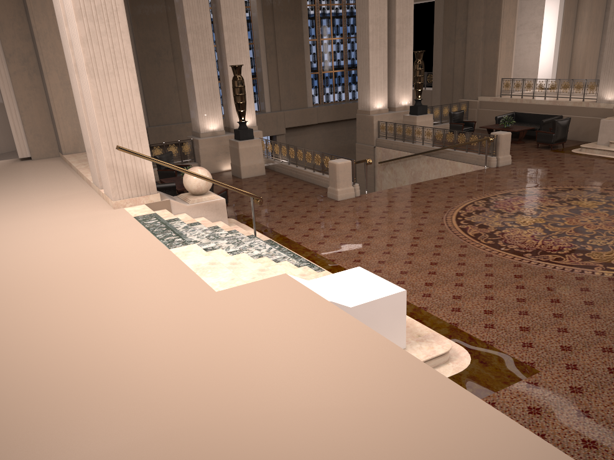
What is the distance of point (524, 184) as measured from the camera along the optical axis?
40.7 feet

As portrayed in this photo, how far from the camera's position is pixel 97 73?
26.6 feet

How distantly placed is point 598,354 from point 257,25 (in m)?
20.3

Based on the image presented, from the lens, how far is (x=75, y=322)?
482 centimetres

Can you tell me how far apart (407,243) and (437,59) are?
15.1 m

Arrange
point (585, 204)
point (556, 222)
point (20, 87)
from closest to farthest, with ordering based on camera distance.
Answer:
point (556, 222), point (585, 204), point (20, 87)

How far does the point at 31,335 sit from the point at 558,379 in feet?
15.9

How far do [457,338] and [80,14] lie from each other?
21.5ft

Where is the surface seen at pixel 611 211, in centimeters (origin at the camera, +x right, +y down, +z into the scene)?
(557, -33, 1013)

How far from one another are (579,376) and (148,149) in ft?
22.1

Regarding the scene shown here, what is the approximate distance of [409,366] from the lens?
3.80 meters

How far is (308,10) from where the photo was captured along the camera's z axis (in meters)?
24.4

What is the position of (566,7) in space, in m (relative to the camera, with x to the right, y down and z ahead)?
(9.72, -8.27, 21.59)

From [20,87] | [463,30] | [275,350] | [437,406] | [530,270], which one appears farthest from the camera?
[463,30]

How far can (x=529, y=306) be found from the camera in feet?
21.9

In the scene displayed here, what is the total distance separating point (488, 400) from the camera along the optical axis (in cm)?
492

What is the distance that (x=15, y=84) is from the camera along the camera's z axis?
13.2 m

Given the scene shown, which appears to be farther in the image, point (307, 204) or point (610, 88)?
point (610, 88)

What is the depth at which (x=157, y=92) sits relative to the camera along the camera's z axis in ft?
70.2

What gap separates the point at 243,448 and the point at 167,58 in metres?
20.4

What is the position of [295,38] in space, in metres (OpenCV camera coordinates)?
(-0.46, -7.87, 23.69)

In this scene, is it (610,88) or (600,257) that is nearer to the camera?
(600,257)

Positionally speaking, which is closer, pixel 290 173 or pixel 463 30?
pixel 290 173
